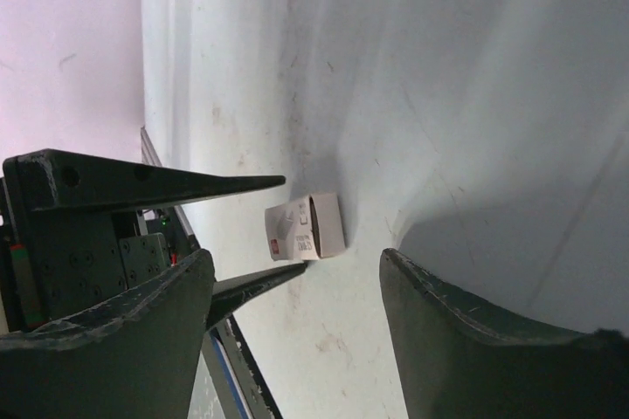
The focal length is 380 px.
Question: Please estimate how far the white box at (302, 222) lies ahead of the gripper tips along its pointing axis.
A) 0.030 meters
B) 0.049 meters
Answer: A) 0.030 meters

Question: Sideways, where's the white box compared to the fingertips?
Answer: right: 0.004 meters

